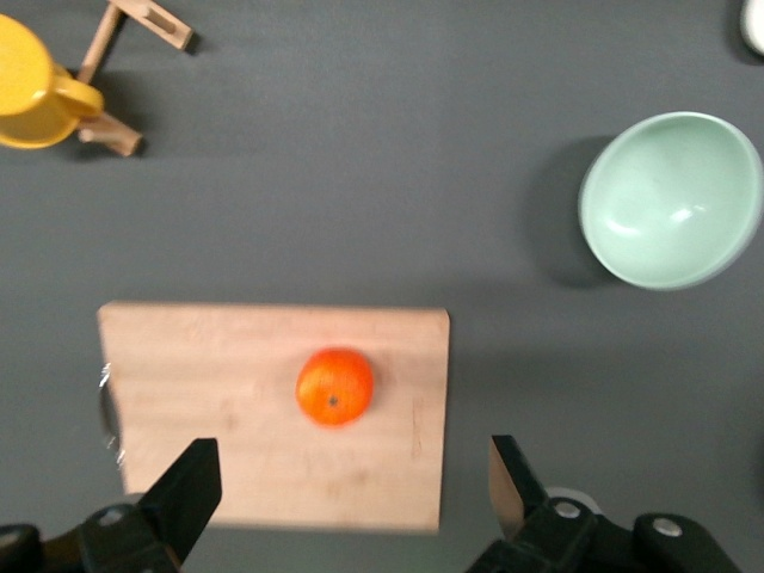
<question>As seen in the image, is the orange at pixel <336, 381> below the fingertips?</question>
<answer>No.</answer>
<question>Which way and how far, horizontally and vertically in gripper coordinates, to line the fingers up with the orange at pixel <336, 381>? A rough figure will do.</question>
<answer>Left: 3 cm, then down: 3 cm.</answer>
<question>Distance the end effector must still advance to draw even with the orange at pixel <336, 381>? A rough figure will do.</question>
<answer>23 cm.</answer>
